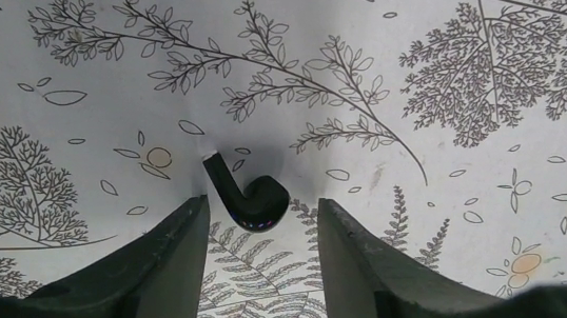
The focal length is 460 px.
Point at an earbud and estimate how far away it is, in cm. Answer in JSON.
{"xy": [257, 207], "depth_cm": 14.5}
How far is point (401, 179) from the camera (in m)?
0.157
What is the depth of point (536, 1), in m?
0.132
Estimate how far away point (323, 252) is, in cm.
13.1
